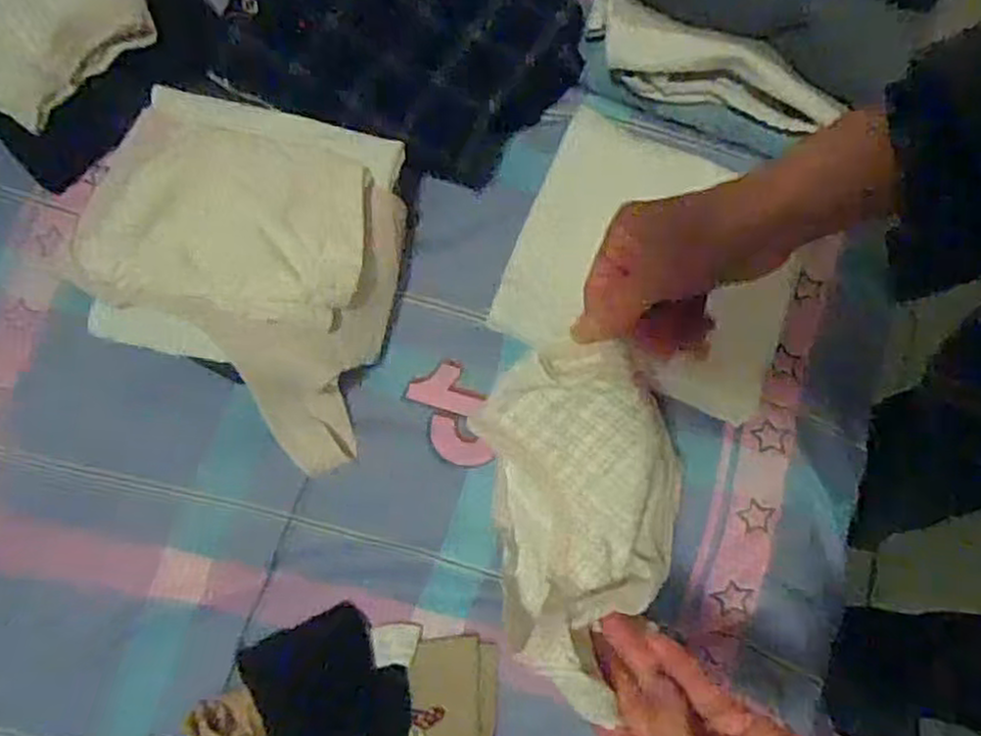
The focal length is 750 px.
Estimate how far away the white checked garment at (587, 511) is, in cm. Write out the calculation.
Edge pixels: (551, 345), (614, 725)
Actual span ≈ 21.7 cm
Span in pixels = sqrt((614 - 551)^2 + (725 - 345)^2) = 385 px
Depth = focal length * actual span / span in pixels = 750 * 21.7 / 385 = 42.3 cm
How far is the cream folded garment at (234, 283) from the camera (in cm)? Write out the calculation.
Edge pixels: (390, 139), (303, 471)
Actual span ≈ 26.7 cm
Span in pixels = sqrt((390 - 303)^2 + (471 - 139)^2) = 343 px
Depth = focal length * actual span / span in pixels = 750 * 26.7 / 343 = 58.4 cm
